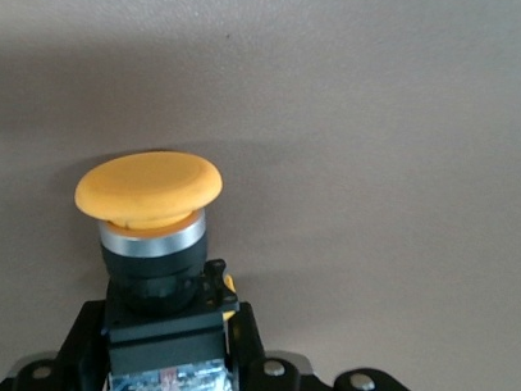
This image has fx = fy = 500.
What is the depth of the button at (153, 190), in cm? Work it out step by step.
Real size ≈ 3.9 cm
Opposite edges: (75, 196), (221, 185)
Size in the image = sqrt((221 - 75)^2 + (196 - 185)^2) = 146 px
Depth = focal length * real size / size in the image = 500 * 3.9 / 146 = 13.4 cm
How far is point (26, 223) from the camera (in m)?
0.16
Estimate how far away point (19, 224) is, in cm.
15.5
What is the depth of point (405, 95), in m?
0.17
